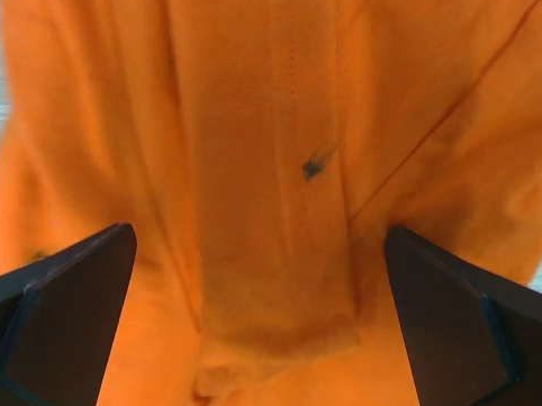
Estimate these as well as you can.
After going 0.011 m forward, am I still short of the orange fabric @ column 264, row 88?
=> Yes.
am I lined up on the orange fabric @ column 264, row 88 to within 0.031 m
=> No.
